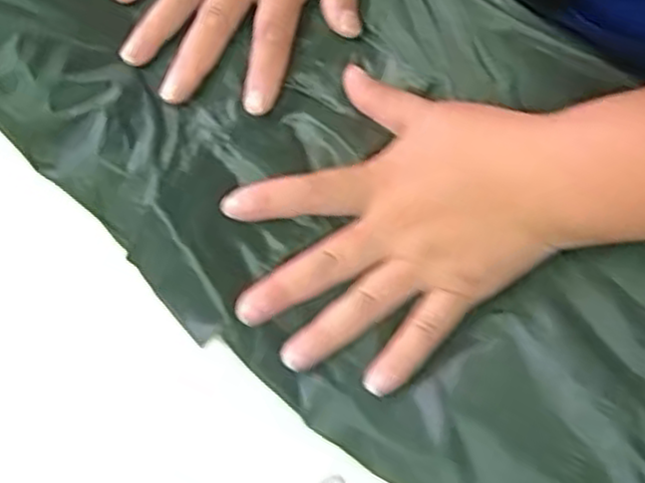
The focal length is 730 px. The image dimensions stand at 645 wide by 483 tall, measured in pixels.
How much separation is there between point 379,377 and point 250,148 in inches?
5.12

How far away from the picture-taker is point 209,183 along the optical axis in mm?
356

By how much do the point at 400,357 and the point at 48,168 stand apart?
0.196m

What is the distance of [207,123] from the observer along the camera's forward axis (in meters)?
0.370

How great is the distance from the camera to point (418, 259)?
1.121ft

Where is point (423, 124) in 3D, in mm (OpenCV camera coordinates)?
(49, -58, 354)

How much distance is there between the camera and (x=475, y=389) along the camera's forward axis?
0.358m

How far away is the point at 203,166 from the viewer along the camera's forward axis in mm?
358

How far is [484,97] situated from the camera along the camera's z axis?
1.193 ft

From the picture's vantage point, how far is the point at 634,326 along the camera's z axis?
0.331m

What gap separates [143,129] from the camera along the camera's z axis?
1.170 feet

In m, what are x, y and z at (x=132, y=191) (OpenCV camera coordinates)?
(-0.092, -0.025, 0.345)

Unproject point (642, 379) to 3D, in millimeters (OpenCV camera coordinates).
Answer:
(137, 58, 320)

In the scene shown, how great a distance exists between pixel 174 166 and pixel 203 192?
0.019 m

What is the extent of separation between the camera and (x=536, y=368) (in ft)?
1.109

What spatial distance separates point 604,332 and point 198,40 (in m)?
0.247

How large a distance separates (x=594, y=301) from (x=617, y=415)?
0.053 metres

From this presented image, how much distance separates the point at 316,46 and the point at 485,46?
90 mm
